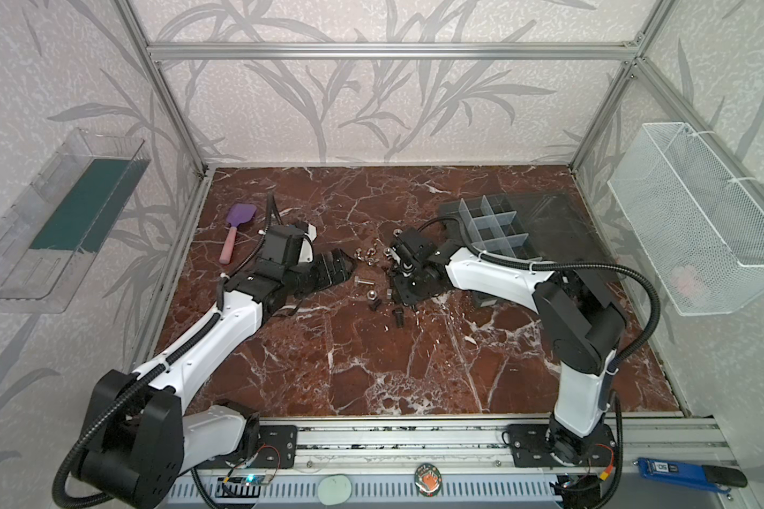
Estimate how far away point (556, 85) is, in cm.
107.7
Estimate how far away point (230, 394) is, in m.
0.812
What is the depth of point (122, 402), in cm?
40.3
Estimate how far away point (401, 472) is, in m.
0.730
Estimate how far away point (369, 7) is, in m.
0.910
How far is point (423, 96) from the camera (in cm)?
110.4
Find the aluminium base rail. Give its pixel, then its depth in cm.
(383, 461), 73.8 cm
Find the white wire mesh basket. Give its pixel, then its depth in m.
(720, 246), 0.625 m
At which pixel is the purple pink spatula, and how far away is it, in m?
(238, 214), 1.101 m
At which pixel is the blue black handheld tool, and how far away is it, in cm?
(704, 477), 68.5 cm
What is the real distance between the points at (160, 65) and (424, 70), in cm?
67.3
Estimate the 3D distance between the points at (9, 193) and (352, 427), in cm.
72.6
